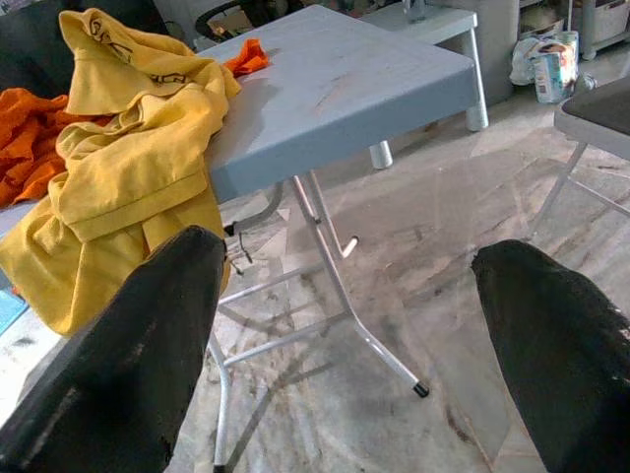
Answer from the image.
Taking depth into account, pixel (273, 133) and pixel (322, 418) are 72 cm apart.
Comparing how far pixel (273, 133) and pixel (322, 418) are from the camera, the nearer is pixel (273, 133).
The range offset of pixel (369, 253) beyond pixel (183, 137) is 84 cm.
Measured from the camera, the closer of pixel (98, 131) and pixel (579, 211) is pixel (98, 131).
